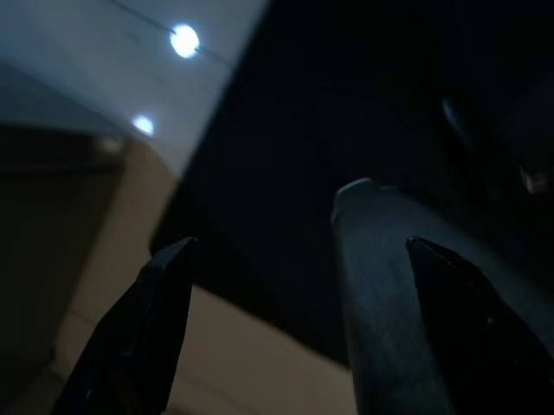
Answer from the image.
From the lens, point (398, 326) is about eleven centimetres away.
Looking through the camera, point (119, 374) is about six centimetres away.
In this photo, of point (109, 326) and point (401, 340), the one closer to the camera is point (109, 326).
